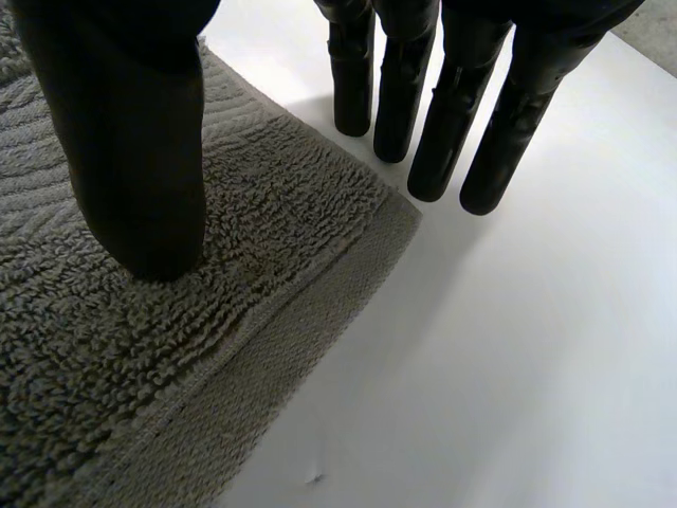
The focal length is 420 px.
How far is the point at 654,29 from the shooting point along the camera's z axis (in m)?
0.437

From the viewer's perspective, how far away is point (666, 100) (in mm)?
389

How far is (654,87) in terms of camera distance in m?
0.396

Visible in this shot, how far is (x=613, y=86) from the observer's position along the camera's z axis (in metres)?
0.367

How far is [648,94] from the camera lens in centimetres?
38.2

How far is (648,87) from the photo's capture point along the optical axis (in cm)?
39.2
